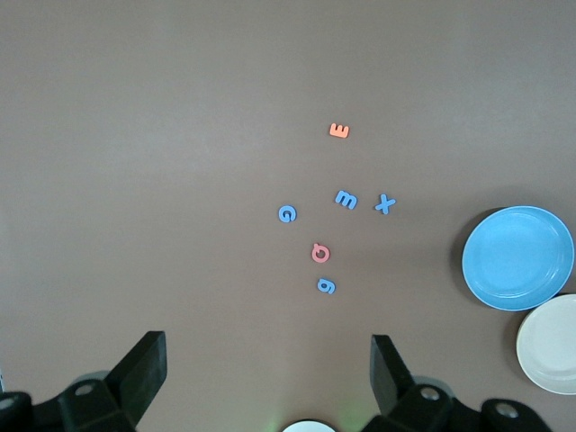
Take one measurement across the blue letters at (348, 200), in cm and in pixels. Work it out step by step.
True span ~ 4.2 cm
Edge pixels: (336, 194), (356, 204)
Span in pixels = sqrt((356 - 336)**2 + (204 - 194)**2) = 22 px
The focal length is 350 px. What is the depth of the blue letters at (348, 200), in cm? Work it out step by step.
Depth = focal length * true span / span in pixels = 350 * 4.2 / 22 = 66.8 cm
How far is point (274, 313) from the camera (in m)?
0.698
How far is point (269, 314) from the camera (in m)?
0.699
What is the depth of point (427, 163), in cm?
63.8
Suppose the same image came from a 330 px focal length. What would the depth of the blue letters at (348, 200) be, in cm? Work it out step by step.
Depth = focal length * true span / span in pixels = 330 * 4.2 / 22 = 63.0 cm
